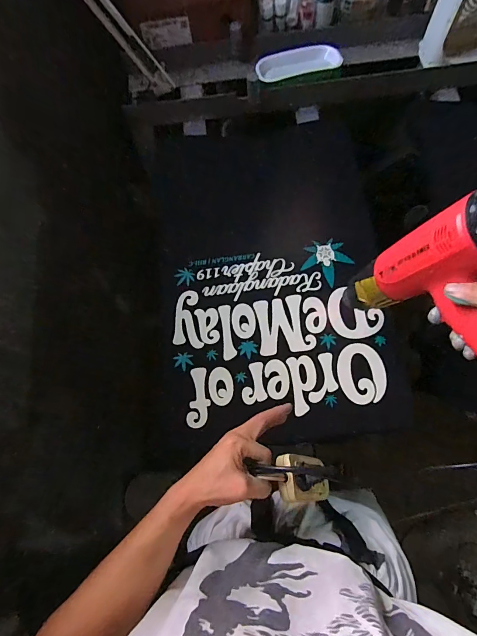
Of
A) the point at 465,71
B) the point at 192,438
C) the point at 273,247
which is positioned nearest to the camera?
the point at 192,438

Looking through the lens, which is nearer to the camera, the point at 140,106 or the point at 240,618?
the point at 240,618

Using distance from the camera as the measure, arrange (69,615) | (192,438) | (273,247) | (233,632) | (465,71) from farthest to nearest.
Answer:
1. (465,71)
2. (273,247)
3. (192,438)
4. (69,615)
5. (233,632)

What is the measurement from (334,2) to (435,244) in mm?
785

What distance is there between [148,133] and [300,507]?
85.9 centimetres

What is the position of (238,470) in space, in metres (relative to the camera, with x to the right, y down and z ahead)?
(0.001, 0.175, 0.372)

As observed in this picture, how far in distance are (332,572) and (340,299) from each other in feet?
1.420

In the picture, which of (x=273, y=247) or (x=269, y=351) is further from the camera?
(x=273, y=247)

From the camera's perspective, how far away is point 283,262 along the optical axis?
675mm

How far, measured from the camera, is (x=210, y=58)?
3.024 ft

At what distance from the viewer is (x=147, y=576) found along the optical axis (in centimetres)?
34.6

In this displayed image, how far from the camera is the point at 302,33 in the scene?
2.946ft

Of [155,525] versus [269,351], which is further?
[269,351]

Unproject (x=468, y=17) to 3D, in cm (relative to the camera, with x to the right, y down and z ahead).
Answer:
(45.7, -57.7, 76.5)

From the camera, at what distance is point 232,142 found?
2.858ft

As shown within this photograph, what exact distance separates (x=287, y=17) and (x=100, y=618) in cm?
112.6

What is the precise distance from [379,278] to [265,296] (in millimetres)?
248

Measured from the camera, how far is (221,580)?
0.325m

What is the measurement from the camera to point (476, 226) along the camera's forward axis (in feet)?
1.054

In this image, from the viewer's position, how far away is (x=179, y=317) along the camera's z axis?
0.650m

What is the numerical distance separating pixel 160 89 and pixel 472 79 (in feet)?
2.291

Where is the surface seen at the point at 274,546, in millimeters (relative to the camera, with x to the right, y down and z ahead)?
(44, 281, 387)

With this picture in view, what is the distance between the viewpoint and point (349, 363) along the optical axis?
0.584 metres
